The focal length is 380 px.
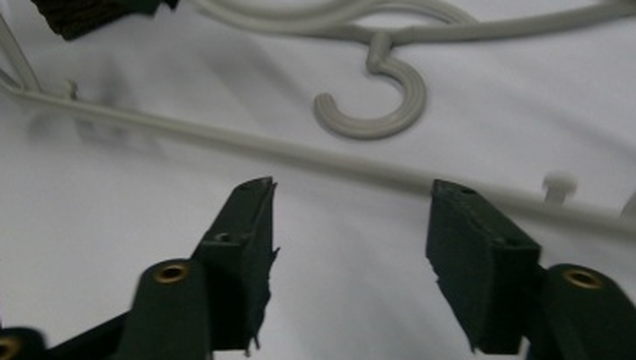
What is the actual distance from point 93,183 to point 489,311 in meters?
0.217

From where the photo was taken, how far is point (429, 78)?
0.744 ft

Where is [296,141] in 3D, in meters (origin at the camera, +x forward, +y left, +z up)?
(0.211, 0.012, 0.021)

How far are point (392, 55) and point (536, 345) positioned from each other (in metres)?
0.207

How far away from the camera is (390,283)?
158 mm

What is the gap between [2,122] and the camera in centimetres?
26.2

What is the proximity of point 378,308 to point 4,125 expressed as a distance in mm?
279

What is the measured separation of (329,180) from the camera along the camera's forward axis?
0.634ft

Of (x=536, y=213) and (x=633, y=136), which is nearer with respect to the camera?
(x=536, y=213)

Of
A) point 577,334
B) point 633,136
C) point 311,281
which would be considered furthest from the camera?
point 633,136

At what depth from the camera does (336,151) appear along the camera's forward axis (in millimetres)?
203

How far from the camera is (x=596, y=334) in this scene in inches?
2.10

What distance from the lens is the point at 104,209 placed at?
0.666ft

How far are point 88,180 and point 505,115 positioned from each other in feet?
0.771

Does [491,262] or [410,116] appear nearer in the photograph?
[491,262]

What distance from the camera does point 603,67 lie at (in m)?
0.213

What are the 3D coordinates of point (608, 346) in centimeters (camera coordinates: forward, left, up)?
(5.1, -3.9, -2.2)

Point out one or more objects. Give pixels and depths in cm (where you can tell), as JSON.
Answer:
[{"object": "thin hanger bar", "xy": [294, 155]}, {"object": "hook", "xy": [411, 95], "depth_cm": 21.5}]
